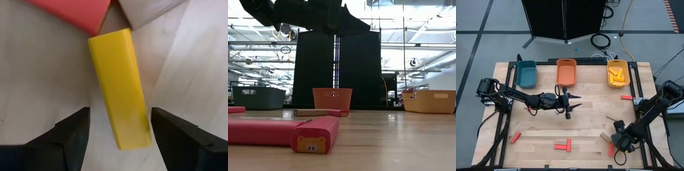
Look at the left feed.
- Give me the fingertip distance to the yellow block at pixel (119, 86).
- 27 millimeters
